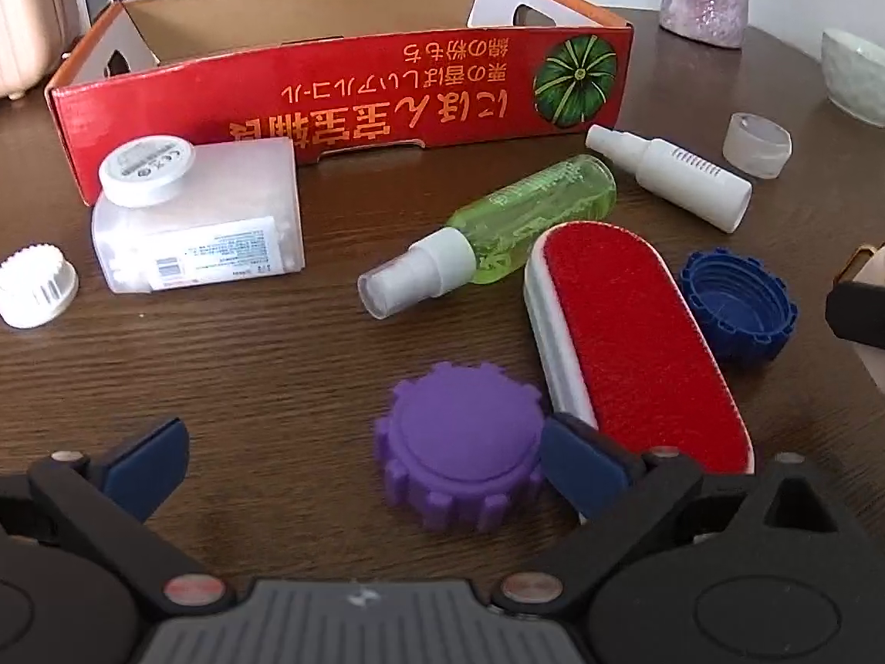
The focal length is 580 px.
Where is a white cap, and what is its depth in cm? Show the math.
Position in the image: (435, 265)
Edges: (364, 304), (471, 246)
Apparent span = √((471 - 364)² + (304 - 246)²) = 122 px
Actual span ≈ 4.5 cm
Distance from the camera = focal length · actual span / apparent span = 580 · 4.5 / 122 = 21.4 cm
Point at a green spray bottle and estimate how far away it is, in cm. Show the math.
Position in the image: (482, 244)
Edges: (470, 204), (506, 276)
Apparent span = √((506 - 470)² + (276 - 204)²) = 80 px
Actual span ≈ 3.2 cm
Distance from the camera = focal length · actual span / apparent span = 580 · 3.2 / 80 = 23.2 cm
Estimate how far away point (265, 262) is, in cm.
22.6
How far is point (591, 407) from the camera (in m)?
0.15
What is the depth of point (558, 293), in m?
0.19
